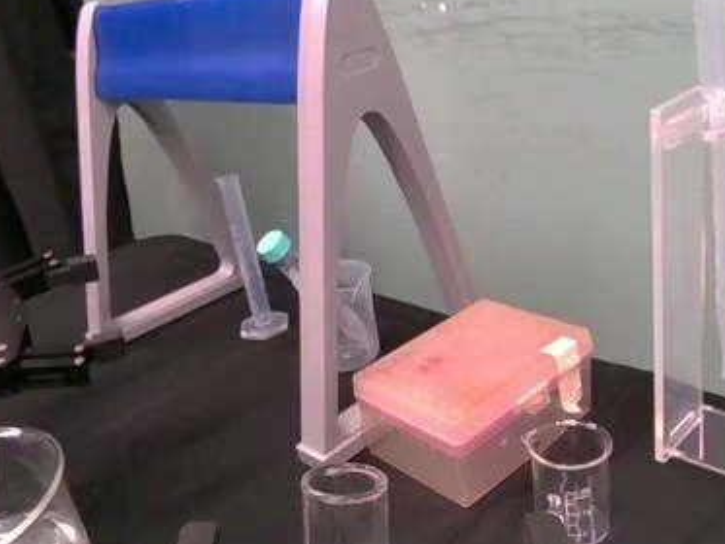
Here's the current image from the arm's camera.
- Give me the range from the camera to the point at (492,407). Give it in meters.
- 0.400 meters
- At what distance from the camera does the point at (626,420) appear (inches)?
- 17.8 inches
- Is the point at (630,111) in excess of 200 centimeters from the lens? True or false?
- False
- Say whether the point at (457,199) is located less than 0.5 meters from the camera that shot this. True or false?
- False
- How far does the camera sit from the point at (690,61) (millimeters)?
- 660 millimeters
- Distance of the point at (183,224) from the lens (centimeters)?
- 140.1 centimeters
